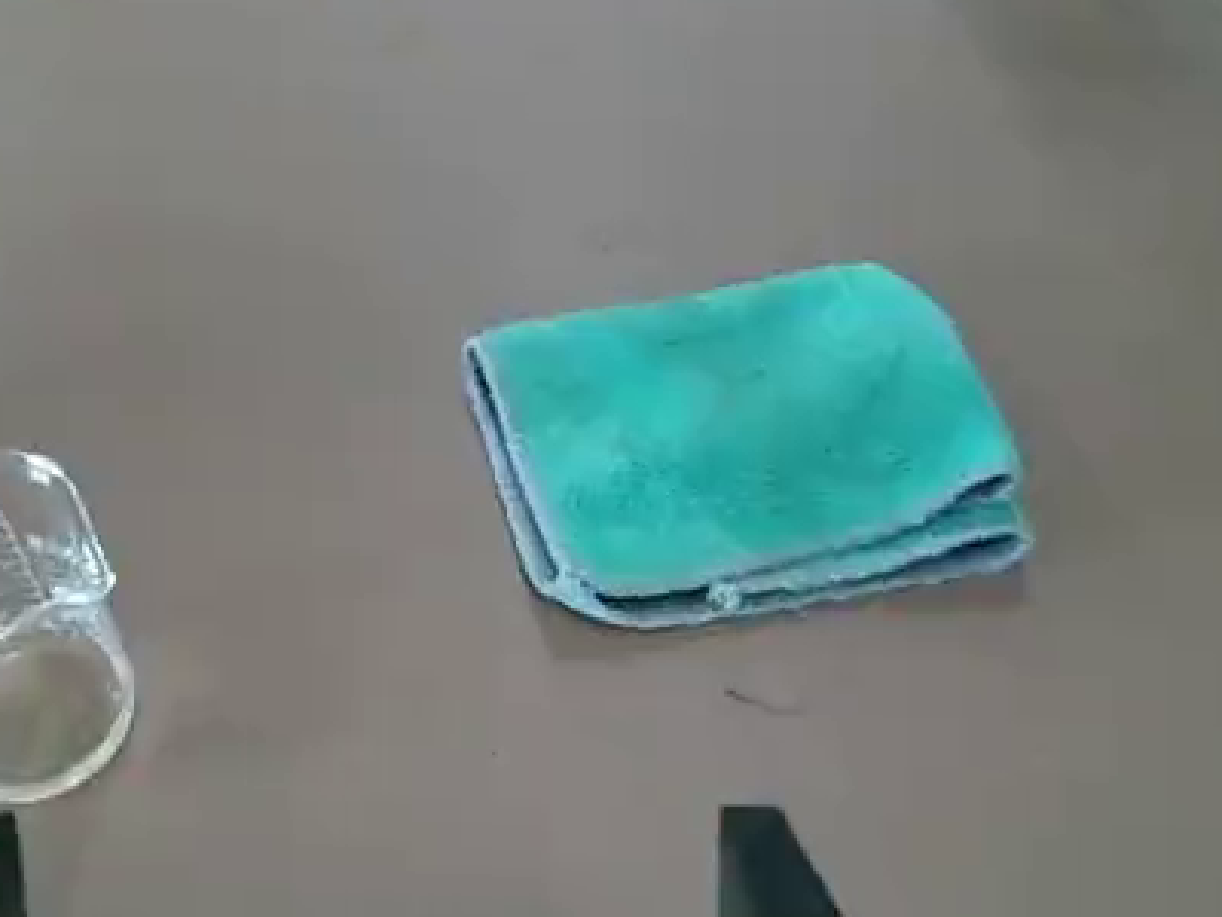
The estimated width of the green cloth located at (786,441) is 6in.
